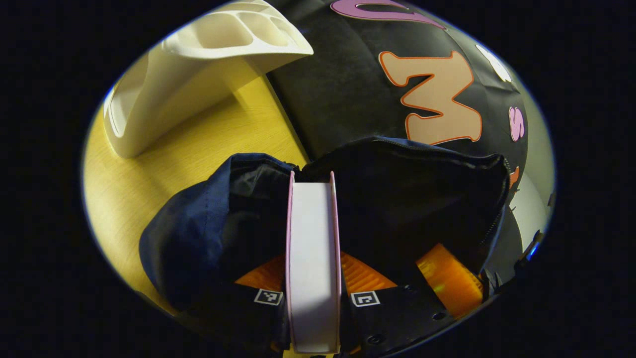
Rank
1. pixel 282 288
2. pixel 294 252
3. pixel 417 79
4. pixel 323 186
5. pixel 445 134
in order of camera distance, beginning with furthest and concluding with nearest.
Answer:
pixel 445 134
pixel 417 79
pixel 323 186
pixel 294 252
pixel 282 288

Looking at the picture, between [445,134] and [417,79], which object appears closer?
[417,79]

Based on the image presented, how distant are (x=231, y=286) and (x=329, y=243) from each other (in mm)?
77

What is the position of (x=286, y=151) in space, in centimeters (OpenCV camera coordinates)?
(-8.8, -10.0, 43.1)

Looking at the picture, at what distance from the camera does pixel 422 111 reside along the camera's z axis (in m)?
0.312

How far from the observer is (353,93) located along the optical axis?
0.335 m

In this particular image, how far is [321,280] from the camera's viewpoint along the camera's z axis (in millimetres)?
92

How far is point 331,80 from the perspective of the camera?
32.5 centimetres

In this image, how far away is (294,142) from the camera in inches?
18.38

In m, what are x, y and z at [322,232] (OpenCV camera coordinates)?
(0.003, 0.043, 0.115)

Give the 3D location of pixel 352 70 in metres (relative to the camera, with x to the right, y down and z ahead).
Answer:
(0.081, -0.309, 0.288)

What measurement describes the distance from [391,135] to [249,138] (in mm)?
367

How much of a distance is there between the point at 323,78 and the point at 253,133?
23.6 cm

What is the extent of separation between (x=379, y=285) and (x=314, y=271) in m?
0.046

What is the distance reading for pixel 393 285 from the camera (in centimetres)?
7.4

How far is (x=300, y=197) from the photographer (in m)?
0.133

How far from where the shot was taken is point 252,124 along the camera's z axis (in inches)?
12.87

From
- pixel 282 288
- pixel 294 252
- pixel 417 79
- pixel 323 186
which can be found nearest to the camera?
pixel 282 288

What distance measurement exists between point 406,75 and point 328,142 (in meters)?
0.316

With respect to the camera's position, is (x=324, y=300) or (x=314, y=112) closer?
(x=324, y=300)

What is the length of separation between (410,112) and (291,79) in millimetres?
337

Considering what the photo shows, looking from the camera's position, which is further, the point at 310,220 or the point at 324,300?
the point at 310,220

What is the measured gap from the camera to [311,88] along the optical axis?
0.356 metres
